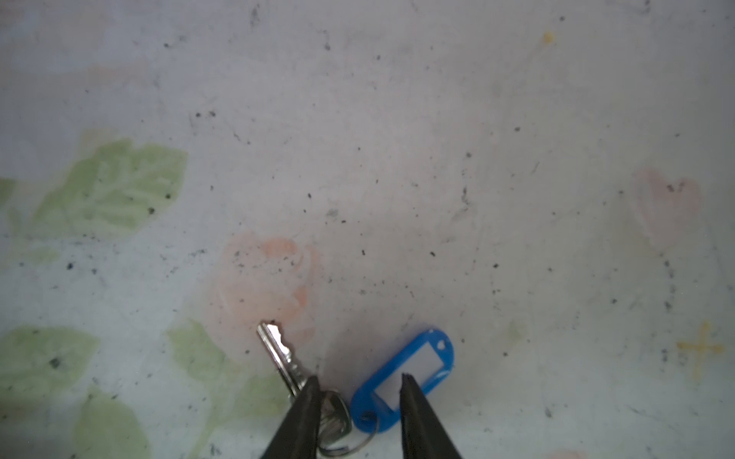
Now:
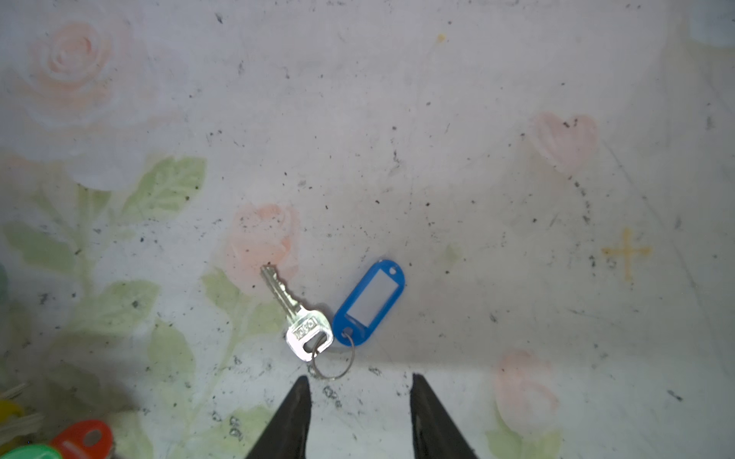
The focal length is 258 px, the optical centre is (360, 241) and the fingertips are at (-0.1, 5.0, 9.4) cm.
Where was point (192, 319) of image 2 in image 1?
[150, 391]
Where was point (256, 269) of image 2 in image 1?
[253, 329]
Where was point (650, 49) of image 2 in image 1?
out of view
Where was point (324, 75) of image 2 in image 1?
[382, 58]
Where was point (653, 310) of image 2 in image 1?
[712, 414]
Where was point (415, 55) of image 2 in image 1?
[511, 56]
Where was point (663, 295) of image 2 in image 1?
[724, 398]
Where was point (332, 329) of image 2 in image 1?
[352, 415]
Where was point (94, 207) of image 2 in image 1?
out of view
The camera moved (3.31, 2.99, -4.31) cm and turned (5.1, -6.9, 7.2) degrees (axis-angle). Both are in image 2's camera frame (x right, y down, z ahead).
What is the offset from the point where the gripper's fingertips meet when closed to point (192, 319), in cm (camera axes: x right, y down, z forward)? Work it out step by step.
In image 1: (150, 391)
Lens distortion: small
With the camera's turn undone = (150, 391) rotated by (-5.1, 6.9, -7.2) degrees = (207, 432)
Shift in y = 432 - 319 = 113 px
Pixels from centre = 432 - 241 = 191 px
Depth = (focal length * move down - pixels from centre * move ahead) / shift = (258 * 2.99 - 191 * (-4.31)) / 113 = (771.42 - (-823.21)) / 113 = 1594.63 / 113 = 14.1 cm
Right of the camera: about -9.1 cm
Down from the camera: about 4.0 cm
Offset = (right, down, depth) - fingertips = (-9.1, 4.0, 14.1) - (-0.1, 5.0, 9.4) = (-9.0, -1.0, 4.7) cm
Would closing now pinch that exact spot? no
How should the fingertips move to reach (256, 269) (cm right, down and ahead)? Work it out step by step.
In image 1: (253, 329)
Lens distortion: small
With the camera's turn undone = (253, 329) rotated by (-5.1, 6.9, -7.2) degrees = (298, 362)
Shift in y = 362 - 269 = 93 px
Pixels from centre = 362 - 241 = 121 px
Depth = (focal length * move down - pixels from centre * move ahead) / shift = (258 * 2.99 - 121 * (-4.31)) / 93 = (771.42 - (-521.51)) / 93 = 1292.93 / 93 = 13.9 cm
Right of the camera = (x - centre x) * depth / focal length = (256 - 360) * 13.9 / 258 = -5.6 cm
Down from the camera = (y - centre y) * depth / focal length = (269 - 241) * 13.9 / 258 = 1.5 cm
Offset = (right, down, depth) - fingertips = (-5.6, 1.5, 13.9) - (-0.1, 5.0, 9.4) = (-5.5, -3.5, 4.5) cm
Would closing now pinch that exact spot? no
